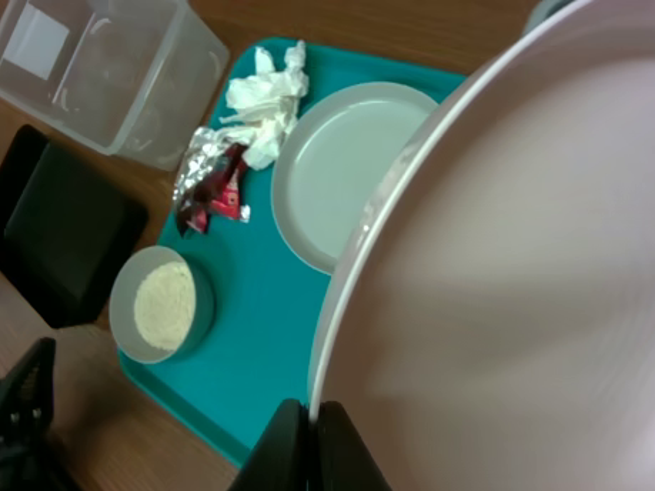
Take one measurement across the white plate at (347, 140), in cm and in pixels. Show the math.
Physical span ~ 17.6 cm
Opposite edges: (285, 242), (387, 83)
Span in the image = sqrt((387 - 285)**2 + (242 - 83)**2) = 189 px
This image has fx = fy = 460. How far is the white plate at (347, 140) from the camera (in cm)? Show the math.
Distance from the camera = focal length * physical span / span in the image = 460 * 17.6 / 189 = 42.8 cm
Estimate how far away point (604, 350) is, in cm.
15.8
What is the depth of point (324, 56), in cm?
47.3
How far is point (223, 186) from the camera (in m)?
0.49
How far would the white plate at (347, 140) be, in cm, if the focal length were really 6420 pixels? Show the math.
Distance from the camera = focal length * physical span / span in the image = 6420 * 17.6 / 189 = 597.8 cm
